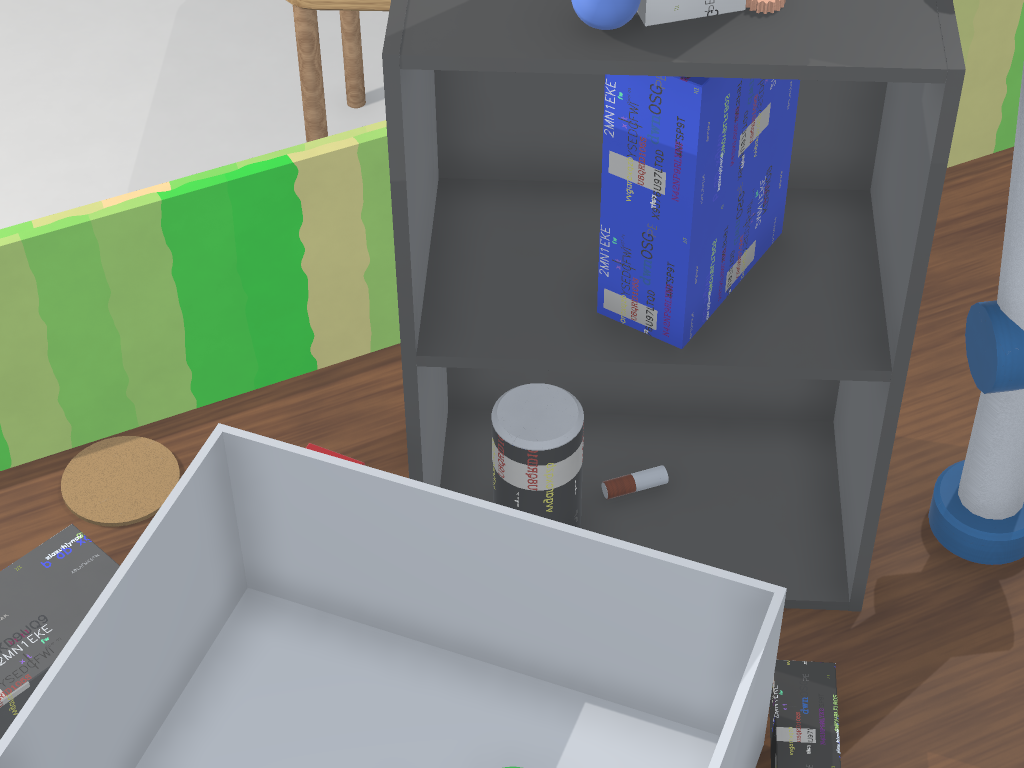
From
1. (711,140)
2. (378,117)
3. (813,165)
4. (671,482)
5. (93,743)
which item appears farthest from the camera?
(378,117)

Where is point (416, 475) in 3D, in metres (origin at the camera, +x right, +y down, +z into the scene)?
(-0.066, 0.063, 1.348)

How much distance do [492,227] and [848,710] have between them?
1.375 feet

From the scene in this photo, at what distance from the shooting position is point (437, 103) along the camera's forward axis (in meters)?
1.349

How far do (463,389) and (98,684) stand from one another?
422mm

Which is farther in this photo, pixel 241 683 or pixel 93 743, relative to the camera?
pixel 241 683

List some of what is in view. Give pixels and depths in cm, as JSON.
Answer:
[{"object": "box", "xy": [688, 194], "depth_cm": 117.9}, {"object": "coaster", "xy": [119, 480], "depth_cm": 151.7}]

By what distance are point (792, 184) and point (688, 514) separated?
268 mm

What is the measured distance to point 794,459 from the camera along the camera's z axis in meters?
1.521

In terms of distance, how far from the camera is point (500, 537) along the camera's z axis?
50.73 inches

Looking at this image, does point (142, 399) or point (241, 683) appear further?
point (142, 399)

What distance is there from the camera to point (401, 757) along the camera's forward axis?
1336mm

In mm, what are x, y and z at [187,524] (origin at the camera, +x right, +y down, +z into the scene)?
(-218, 94, 1309)

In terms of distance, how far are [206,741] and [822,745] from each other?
420 millimetres

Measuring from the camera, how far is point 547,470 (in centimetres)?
138.5

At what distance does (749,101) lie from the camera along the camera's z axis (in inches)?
47.04

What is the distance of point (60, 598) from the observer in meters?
1.353

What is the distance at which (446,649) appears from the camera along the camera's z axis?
140.0 cm
